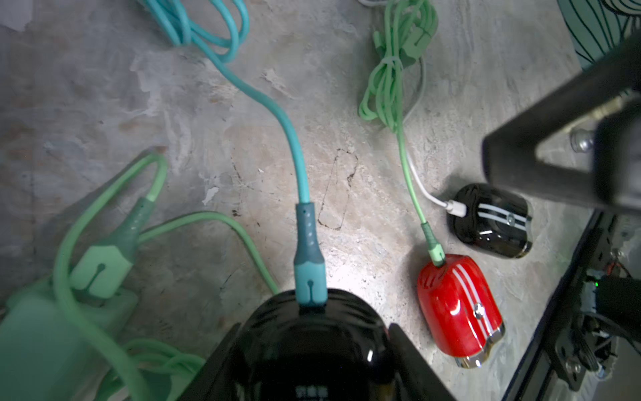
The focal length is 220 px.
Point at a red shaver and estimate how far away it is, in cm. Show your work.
Position in the image: (459, 308)
Edges: (428, 325), (493, 297)
Size in pixels = sqrt((493 - 428)^2 + (325 - 297)^2) = 71 px
Real size: about 5.0 cm
Depth = focal length * real size / size in pixels = 220 * 5.0 / 71 = 15.5 cm
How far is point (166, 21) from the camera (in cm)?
10.7
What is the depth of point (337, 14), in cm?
17.0
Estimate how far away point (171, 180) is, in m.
0.119
